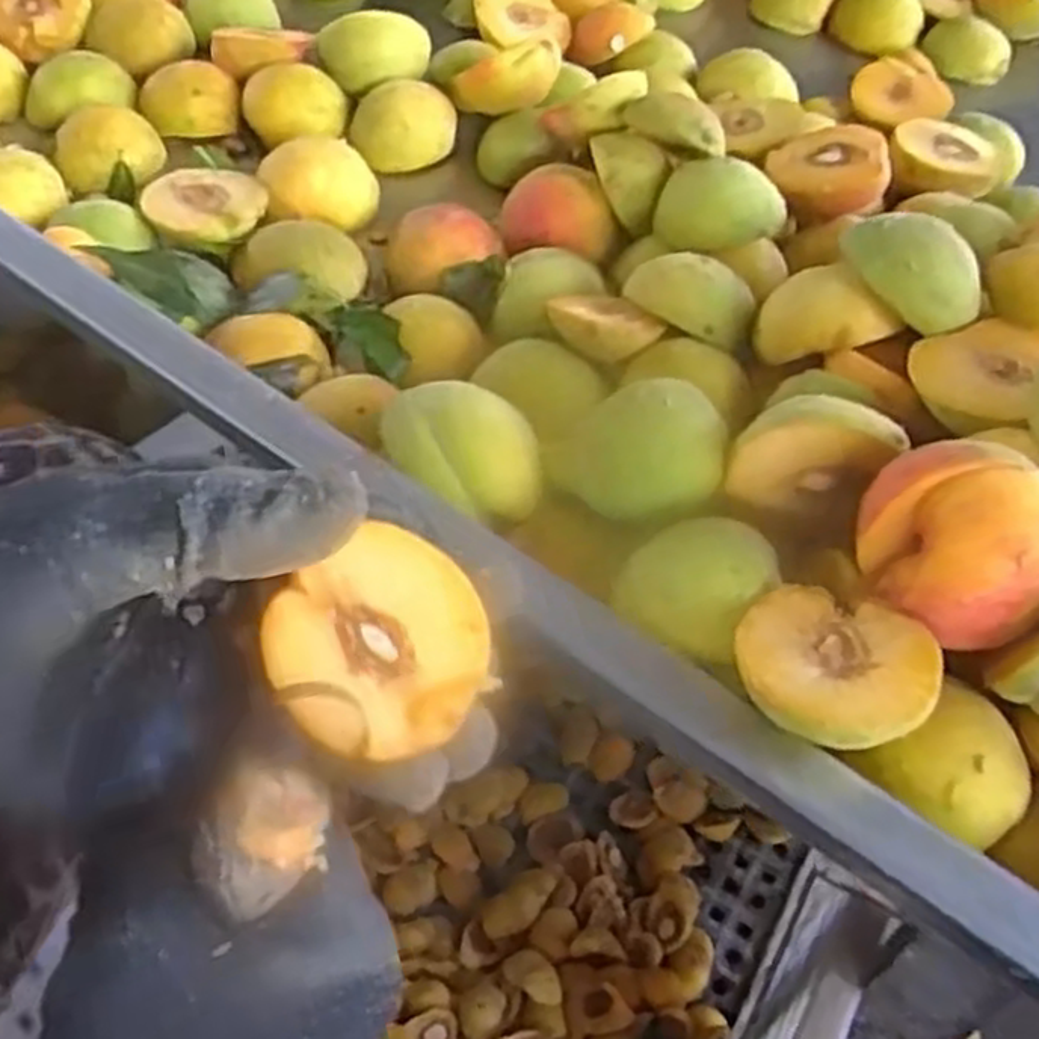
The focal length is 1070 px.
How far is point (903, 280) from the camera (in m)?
0.418
